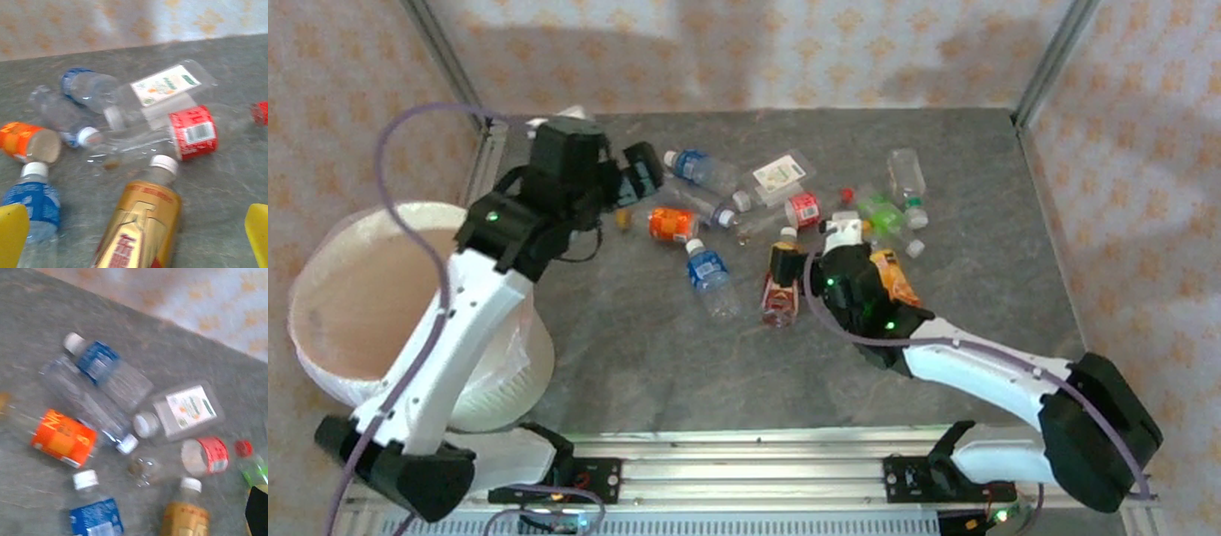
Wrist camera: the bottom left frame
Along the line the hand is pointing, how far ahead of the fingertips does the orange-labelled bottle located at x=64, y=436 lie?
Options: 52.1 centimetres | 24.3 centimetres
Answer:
24.3 centimetres
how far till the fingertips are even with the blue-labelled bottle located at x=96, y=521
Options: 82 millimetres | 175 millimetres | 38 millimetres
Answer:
175 millimetres
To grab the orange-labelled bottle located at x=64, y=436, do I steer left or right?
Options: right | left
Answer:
left
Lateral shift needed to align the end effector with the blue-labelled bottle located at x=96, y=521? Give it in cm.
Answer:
Left: 1.2 centimetres.
